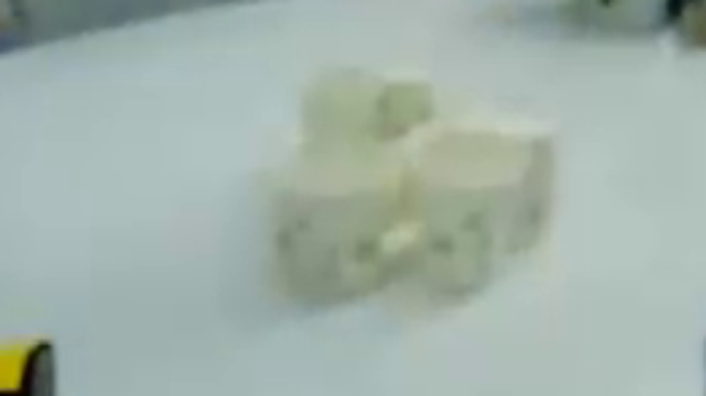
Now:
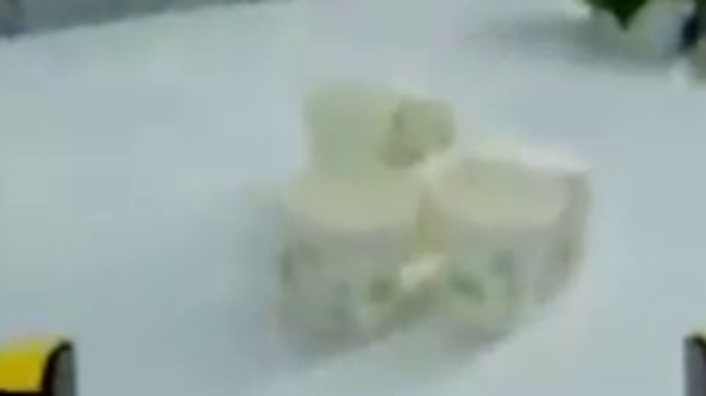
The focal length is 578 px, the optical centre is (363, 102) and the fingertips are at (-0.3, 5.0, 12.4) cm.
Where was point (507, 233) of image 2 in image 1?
[479, 194]
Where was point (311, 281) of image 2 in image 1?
[303, 253]
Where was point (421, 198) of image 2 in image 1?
[403, 171]
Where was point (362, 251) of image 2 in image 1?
[344, 218]
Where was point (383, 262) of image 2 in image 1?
[366, 230]
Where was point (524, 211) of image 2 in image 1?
[493, 173]
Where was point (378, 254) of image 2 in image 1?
[360, 220]
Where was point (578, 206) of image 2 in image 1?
[543, 165]
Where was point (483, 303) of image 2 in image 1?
[453, 255]
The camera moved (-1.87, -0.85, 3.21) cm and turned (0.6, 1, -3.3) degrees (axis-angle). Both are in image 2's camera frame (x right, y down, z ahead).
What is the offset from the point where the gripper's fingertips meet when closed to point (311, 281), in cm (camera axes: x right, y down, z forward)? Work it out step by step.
Match in image 1: (303, 253)
Lens distortion: too large to triangulate
Depth by eye ≈ 29.5 cm
Right of the camera ≈ -2.8 cm
Down from the camera ≈ 9.5 cm
From the fingertips = (right, down, depth) - fingertips = (-2.8, 9.5, 29.5) - (-0.3, 5.0, 12.4) = (-2.5, 4.5, 17.1) cm
Between the fingers? no
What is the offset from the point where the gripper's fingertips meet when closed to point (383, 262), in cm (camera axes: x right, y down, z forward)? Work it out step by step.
Match in image 1: (366, 230)
Lens distortion: small
With the camera's turn undone = (366, 230) rotated by (-0.6, -1, 3.3) degrees = (348, 236)
Disparity in x = 348 - 383 = -35 px
Pixels from centre = 348 - 363 = -15 px
Depth = (focal length × move right - pixels from centre × move ahead) / disparity = (578 × (-1.87) - (-15) × 3.21) / (-35) = (-1080.86 - (-48.15)) / (-35) = -1032.71 / (-35) = 29.5 cm
Right of the camera ≈ 1.1 cm
Down from the camera ≈ 8.4 cm
From the fingertips = (right, down, depth) - fingertips = (1.1, 8.4, 29.5) - (-0.3, 5.0, 12.4) = (1.4, 3.4, 17.1) cm
Between the fingers? no
